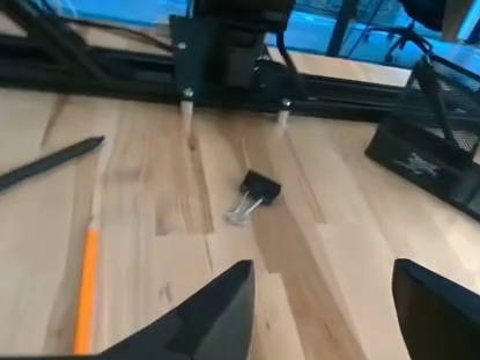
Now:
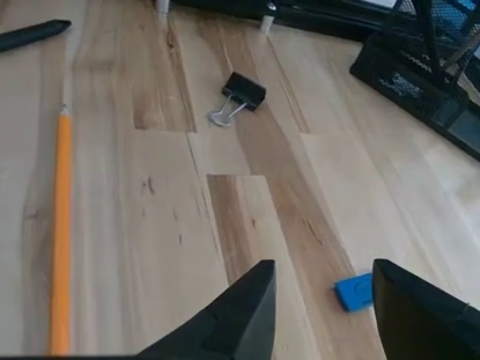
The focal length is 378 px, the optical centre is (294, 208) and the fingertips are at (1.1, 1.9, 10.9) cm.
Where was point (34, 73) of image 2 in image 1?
[68, 189]
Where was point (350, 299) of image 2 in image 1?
out of view
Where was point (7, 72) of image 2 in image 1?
[46, 190]
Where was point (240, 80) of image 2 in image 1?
[255, 177]
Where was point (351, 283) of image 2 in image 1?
out of view
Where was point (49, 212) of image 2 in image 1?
[71, 329]
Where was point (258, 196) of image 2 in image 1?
[273, 296]
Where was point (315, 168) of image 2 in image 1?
[331, 260]
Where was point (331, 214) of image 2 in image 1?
[349, 312]
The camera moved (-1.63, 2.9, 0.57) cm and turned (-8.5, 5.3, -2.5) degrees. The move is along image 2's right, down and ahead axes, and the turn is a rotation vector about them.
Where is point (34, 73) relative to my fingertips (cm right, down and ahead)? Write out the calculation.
Match in image 1: (68, 189)
Lens distortion: small
With the camera's turn undone = (68, 189) rotated by (8.5, -5.3, 2.5) degrees = (14, 117)
Shift in y = 117 - 73 = 44 px
Pixels from centre = 117 - 208 = -91 px
Depth = (focal length * move down - pixels from centre * move ahead) / shift = (378 * 2.9 - (-91) * 0.57) / 44 = (1096.2 - (-51.87)) / 44 = 1148.07 / 44 = 26.1 cm
Right of the camera: about -18.3 cm
Down from the camera: about -9.4 cm
From the fingertips = (right, down, depth) - fingertips = (-18.3, -9.4, 26.1) - (1.1, 1.9, 10.9) = (-19.4, -11.3, 15.2) cm
Is that point where the fingertips would close? no
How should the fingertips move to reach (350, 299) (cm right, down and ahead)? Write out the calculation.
Match in image 1: out of view, so can't triangulate
Depth: about 23.5 cm
Right of the camera = (x - centre x) * depth / focal length = (350 - 294) * 23.5 / 378 = 3.5 cm
Down from the camera = (y - centre y) * depth / focal length = (299 - 208) * 23.5 / 378 = 5.7 cm
From the fingertips = (right, down, depth) - fingertips = (3.5, 5.7, 23.5) - (1.1, 1.9, 10.9) = (2.4, 3.8, 12.6) cm
Is that point where the fingertips would close? no
